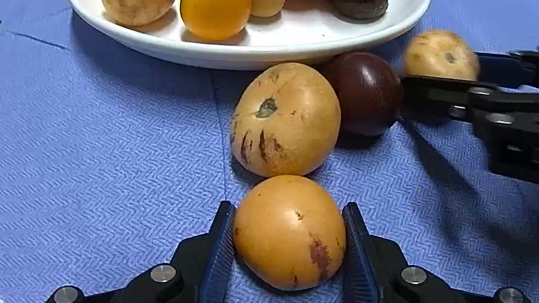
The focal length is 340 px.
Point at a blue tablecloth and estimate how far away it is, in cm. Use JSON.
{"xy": [71, 148], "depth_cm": 13.4}
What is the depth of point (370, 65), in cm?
13.7
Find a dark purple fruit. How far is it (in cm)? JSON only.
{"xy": [367, 92], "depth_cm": 13.3}
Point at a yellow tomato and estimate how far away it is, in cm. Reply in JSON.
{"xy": [215, 2], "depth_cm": 15.1}
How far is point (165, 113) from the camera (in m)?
0.153
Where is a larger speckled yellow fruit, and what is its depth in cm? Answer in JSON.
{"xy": [286, 119], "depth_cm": 12.0}
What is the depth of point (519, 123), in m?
0.086
